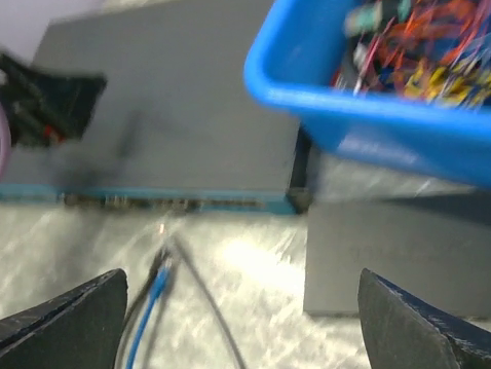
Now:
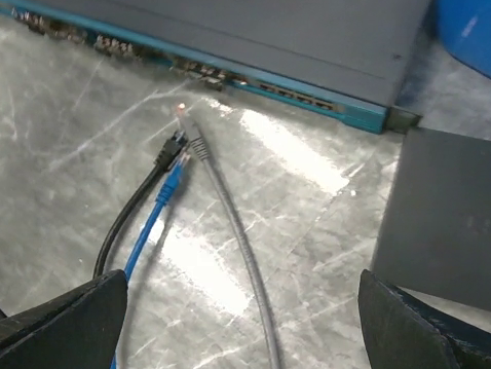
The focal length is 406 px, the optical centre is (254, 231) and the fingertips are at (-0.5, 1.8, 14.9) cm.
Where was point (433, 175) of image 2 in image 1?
[332, 229]
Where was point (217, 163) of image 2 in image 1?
[192, 262]
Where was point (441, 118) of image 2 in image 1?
[337, 196]
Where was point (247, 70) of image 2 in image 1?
[199, 192]
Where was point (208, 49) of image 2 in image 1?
[172, 185]
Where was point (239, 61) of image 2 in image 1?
[192, 186]
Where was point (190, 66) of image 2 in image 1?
[165, 202]
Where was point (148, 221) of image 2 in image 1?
[145, 312]
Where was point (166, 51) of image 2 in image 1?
[149, 197]
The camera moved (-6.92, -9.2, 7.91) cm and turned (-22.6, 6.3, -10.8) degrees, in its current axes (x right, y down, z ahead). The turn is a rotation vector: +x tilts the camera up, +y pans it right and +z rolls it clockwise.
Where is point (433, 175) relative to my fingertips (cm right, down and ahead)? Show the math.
Same point in image 1: (332, 229)
Lens distortion: small
With the camera's turn undone = (332, 229) rotated by (22.6, -6.3, 10.8) degrees = (305, 74)
Parallax in x = 305 - 433 = -128 px
Pixels from centre = 305 - 254 = 51 px
Depth = (focal length * move right - pixels from centre * move ahead) / parallax = (406 * (-6.92) - 51 * 7.91) / (-128) = (-2809.52 - 403.41) / (-128) = -3212.93 / (-128) = 25.1 cm
Right of the camera = (x - centre x) * depth / focal length = (433 - 254) * 25.1 / 406 = 11.1 cm
Down from the camera = (y - centre y) * depth / focal length = (175 - 231) * 25.1 / 406 = -3.5 cm
Offset = (right, down, depth) - fingertips = (11.1, -3.5, 25.1) - (-0.5, 1.8, 14.9) = (11.6, -5.3, 10.2) cm
Between the fingers? no
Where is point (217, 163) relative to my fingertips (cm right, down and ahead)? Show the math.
Same point in image 1: (192, 262)
Lens distortion: small
With the camera's turn undone = (192, 262) rotated by (22.6, -6.3, 10.8) degrees = (151, 79)
Parallax in y = 79 - 163 = -84 px
Pixels from centre = 79 - 231 = -152 px
Depth = (focal length * move down - pixels from centre * move ahead) / parallax = (406 * (-9.2) - (-152) * 7.91) / (-84) = (-3735.2 - (-1202.32)) / (-84) = -2532.88 / (-84) = 30.2 cm
Right of the camera = (x - centre x) * depth / focal length = (217 - 254) * 30.2 / 406 = -2.8 cm
Down from the camera = (y - centre y) * depth / focal length = (163 - 231) * 30.2 / 406 = -5.1 cm
Offset = (right, down, depth) - fingertips = (-2.8, -5.1, 30.2) - (-0.5, 1.8, 14.9) = (-2.3, -6.9, 15.3) cm
Between the fingers? no
